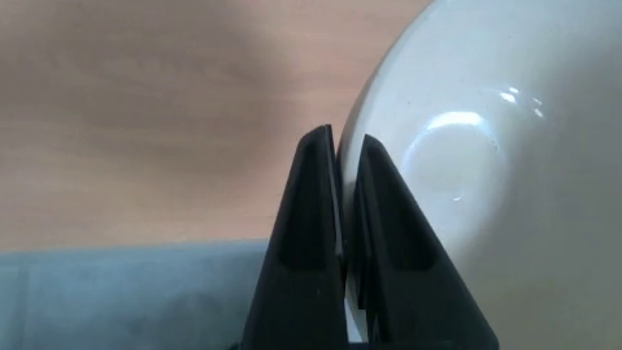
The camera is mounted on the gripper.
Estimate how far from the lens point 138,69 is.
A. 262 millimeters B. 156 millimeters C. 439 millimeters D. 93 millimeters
A
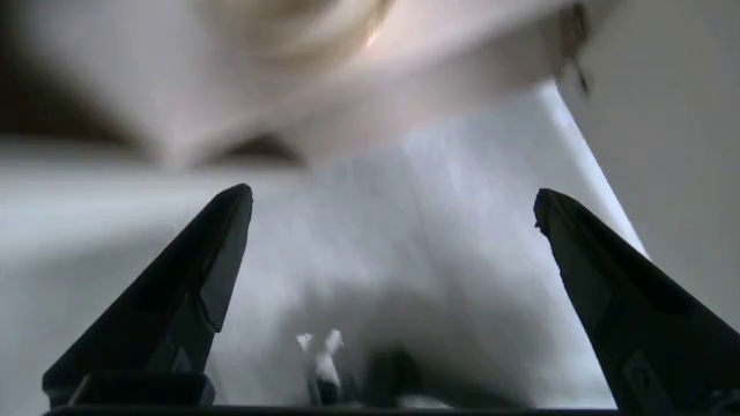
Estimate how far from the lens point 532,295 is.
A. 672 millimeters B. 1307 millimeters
A
